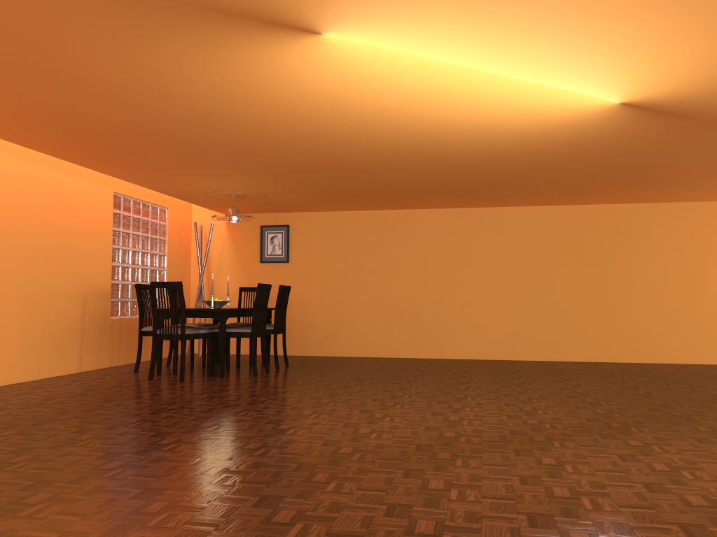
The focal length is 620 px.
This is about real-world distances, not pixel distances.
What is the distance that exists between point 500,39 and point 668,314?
508 cm

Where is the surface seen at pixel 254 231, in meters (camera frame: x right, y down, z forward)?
(-1.27, -0.45, 7.56)

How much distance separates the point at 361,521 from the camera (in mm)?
1808

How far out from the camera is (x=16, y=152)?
4.83 meters

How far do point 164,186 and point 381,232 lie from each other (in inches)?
101

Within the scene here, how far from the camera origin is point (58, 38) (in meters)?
2.54

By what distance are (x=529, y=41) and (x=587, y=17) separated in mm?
272

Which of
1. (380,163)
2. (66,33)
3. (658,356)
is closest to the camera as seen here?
(66,33)

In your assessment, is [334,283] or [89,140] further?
[334,283]

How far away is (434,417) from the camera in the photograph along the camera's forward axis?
346 centimetres

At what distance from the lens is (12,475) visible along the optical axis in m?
2.28

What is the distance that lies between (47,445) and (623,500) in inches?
92.6

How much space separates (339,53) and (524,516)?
1954mm

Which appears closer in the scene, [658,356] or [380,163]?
[380,163]

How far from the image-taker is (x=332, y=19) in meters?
2.36

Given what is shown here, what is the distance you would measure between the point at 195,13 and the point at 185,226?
547cm

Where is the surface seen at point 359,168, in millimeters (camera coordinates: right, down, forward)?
(8, -805, 5010)

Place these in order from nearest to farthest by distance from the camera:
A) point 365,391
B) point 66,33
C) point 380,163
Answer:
point 66,33 → point 365,391 → point 380,163

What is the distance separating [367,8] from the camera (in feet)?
7.46

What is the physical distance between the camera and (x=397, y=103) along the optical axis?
11.0 feet

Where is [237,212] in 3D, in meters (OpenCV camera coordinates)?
(-1.21, -0.57, 6.23)

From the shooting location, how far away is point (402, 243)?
7.19m
